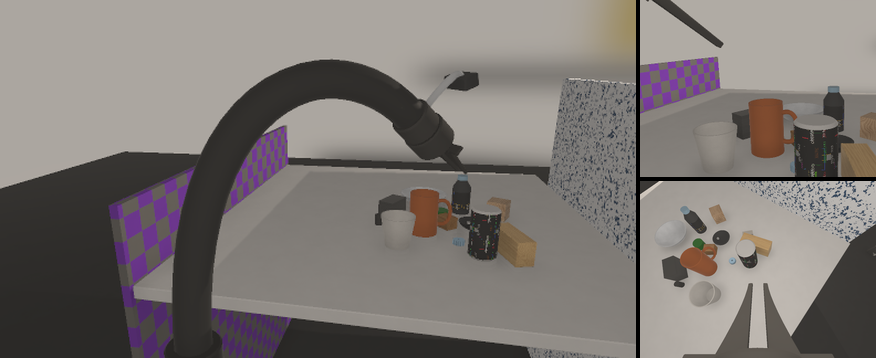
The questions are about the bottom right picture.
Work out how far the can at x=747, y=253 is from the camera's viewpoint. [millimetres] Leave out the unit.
314
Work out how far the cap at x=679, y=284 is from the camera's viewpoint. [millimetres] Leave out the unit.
395
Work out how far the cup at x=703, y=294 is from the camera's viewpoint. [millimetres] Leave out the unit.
386
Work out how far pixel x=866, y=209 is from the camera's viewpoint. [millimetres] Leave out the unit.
361
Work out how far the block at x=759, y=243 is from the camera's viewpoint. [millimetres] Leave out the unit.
393
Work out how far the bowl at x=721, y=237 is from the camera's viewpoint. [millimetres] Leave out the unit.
480
